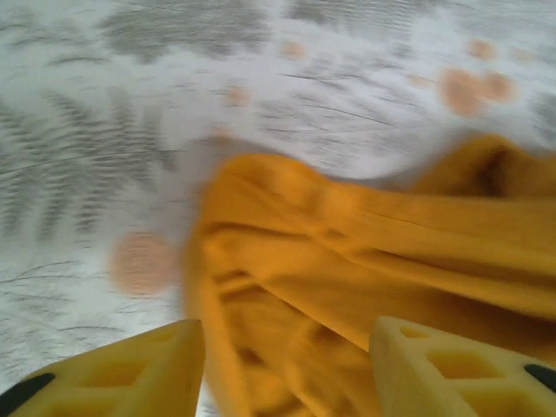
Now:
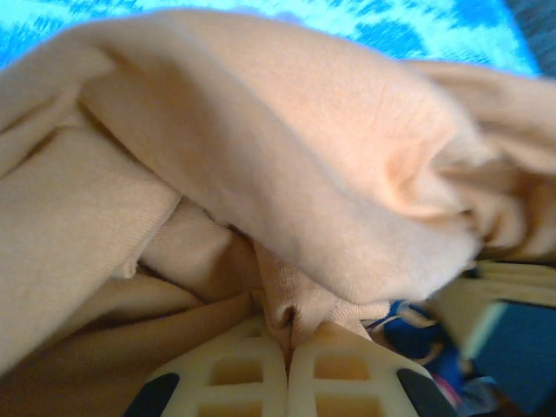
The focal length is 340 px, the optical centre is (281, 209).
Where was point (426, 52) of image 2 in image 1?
out of view
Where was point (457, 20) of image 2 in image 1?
out of view
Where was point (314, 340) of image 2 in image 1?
on the gripper
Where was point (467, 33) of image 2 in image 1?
out of view
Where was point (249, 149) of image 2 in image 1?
out of view
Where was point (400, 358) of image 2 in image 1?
on the gripper
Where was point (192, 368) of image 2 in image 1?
on the gripper
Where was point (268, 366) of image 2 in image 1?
on the gripper
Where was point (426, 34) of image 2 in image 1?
out of view
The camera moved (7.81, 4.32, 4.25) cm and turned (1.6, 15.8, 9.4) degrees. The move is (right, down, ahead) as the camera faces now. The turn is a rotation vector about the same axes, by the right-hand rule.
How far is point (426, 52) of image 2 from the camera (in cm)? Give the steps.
In image 1: out of view, so can't triangulate
Depth ≈ 39.0 cm
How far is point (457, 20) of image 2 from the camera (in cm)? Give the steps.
In image 1: out of view, so can't triangulate
Depth ≈ 44.9 cm
